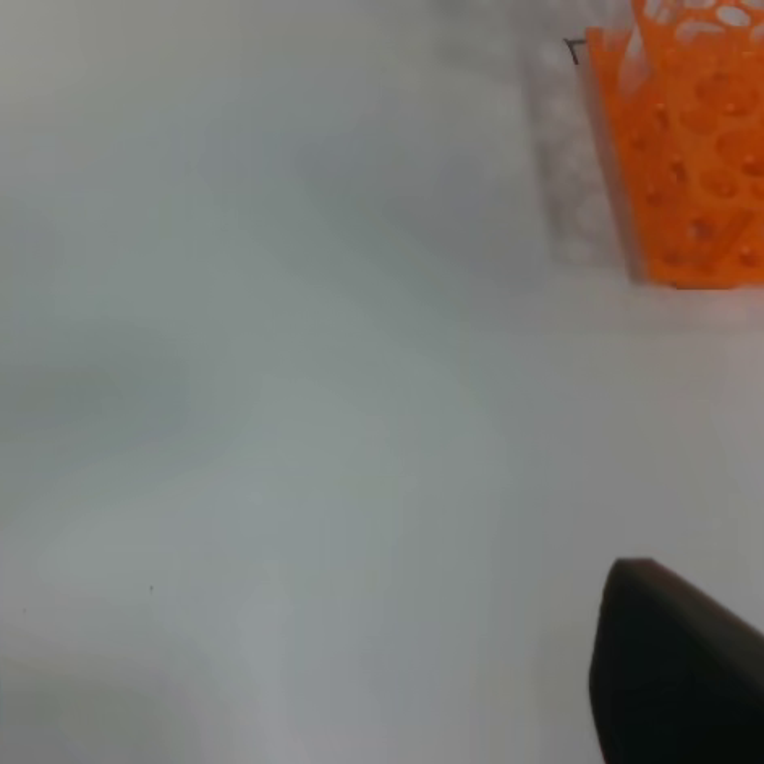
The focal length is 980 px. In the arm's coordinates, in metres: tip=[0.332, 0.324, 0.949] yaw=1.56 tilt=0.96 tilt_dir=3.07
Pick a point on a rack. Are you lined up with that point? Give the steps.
Rack: at (700, 154)
Spot straight below the gripper: below the picture
Gap right in the picture ≈ 0.197 m
Gap up in the picture ≈ 0.269 m
Picture right, in the arm's axes = (cos(yaw), sin(yaw)) = (cos(1.56), sin(1.56)) = (0.011, 1.000)
Picture up, in the arm's axes = (-sin(yaw), cos(yaw)) = (-1.000, 0.011)
Move = gap right × picture right + gap up × picture up = 0.197 × (0.011, 1.000) + 0.269 × (-1.000, 0.011) = (-0.267, 0.200) m
Goal = tip + move = (0.332, 0.324) + (-0.267, 0.200) = (0.065, 0.524) m
Distance to move = √((-0.267)² + 0.200²) = 0.334 m
Lined up (within 0.02 m)? 0.334 ≥ 0.02, so no
